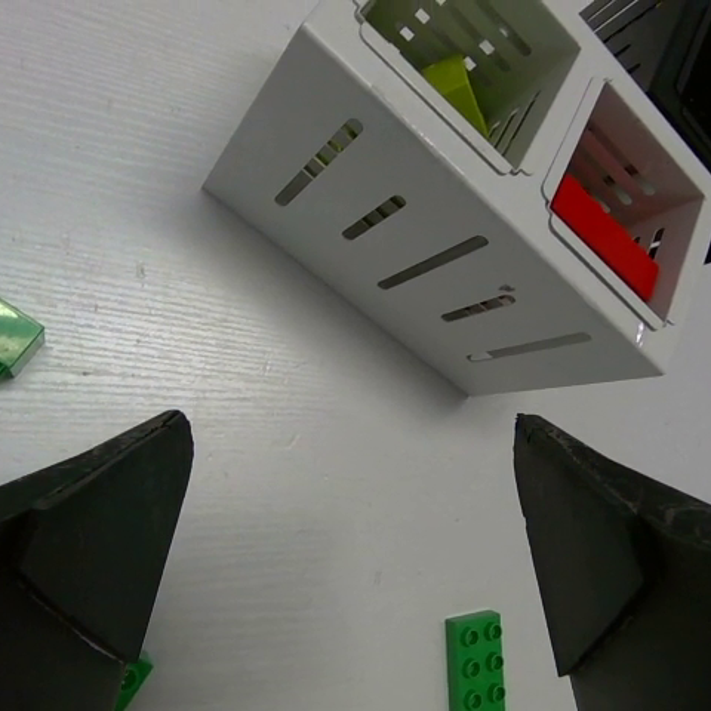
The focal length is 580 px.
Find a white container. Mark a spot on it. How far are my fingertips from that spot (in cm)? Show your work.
Where the fingertips would meet: at (350, 426), depth ≈ 14.9 cm
White container: at (419, 215), depth ≈ 22.2 cm
Ahead = object depth − fingertip depth = 22.2 − 14.9 = 7.3 cm
Right of the fingertips ≈ 2.4 cm
Down from the fingertips ≈ -7.2 cm
Total distance = √(ahead² + right² + down²) = √(7.3² + 2.4² + (-7.2)²) = 10.5 cm
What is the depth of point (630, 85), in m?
0.247
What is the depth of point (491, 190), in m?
0.200
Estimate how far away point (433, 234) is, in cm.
22.8
